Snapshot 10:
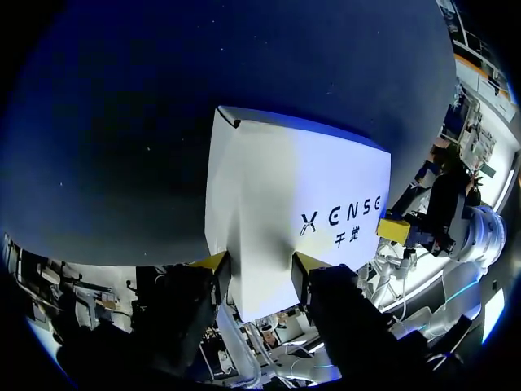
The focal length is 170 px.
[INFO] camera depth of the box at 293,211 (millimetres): 102
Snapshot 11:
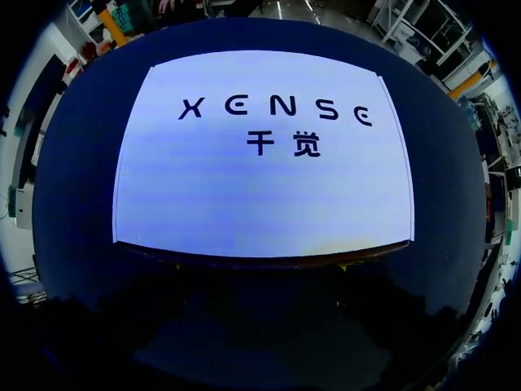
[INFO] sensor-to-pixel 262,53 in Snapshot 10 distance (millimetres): 90
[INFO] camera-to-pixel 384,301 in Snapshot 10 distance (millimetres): 1246
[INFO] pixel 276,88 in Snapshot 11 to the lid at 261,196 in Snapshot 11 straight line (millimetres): 62
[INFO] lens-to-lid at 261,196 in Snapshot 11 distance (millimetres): 75
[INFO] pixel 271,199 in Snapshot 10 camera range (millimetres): 93
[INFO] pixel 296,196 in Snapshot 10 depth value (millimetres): 100
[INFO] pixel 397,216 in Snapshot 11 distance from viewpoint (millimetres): 76
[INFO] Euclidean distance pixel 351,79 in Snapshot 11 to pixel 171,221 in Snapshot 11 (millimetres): 143
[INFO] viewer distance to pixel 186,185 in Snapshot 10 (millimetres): 139
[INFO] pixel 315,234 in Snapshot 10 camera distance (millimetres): 115
